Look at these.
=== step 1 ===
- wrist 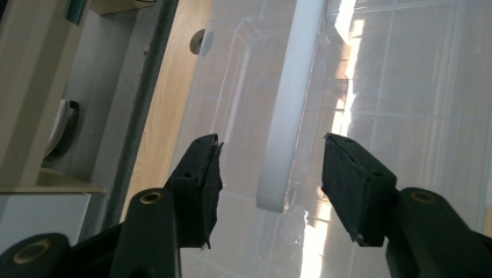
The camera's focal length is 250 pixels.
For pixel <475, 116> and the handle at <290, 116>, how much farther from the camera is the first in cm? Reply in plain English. Pixel <475, 116> is 13.6 cm farther back.
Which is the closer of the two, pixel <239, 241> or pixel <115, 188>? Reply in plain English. Pixel <239, 241> is nearer the lens.
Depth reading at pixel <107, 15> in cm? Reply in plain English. That's 171.0 cm.
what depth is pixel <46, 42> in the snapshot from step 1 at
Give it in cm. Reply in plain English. 110.1 cm or so.
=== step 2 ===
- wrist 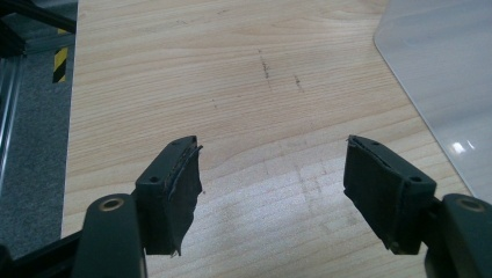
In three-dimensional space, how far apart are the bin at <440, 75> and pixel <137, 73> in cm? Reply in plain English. The distance is about 23.0 cm.
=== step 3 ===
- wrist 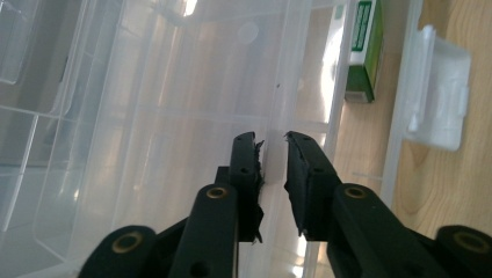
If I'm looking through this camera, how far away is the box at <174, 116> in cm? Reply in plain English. Roughly 21.7 cm from the viewpoint.
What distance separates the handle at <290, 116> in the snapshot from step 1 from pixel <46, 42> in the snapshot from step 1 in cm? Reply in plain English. Best guess: 140.2 cm.
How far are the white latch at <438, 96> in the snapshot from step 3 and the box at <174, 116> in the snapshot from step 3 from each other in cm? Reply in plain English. My estimate is 19.5 cm.
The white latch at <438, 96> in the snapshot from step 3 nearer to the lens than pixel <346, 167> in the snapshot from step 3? Yes
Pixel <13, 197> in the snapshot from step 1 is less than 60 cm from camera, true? No
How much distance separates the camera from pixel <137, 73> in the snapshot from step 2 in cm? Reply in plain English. 20.0 cm or so.
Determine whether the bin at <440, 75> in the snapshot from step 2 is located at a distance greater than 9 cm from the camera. Yes
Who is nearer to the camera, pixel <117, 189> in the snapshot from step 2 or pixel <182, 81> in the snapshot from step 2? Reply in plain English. Pixel <117, 189> in the snapshot from step 2, I think.
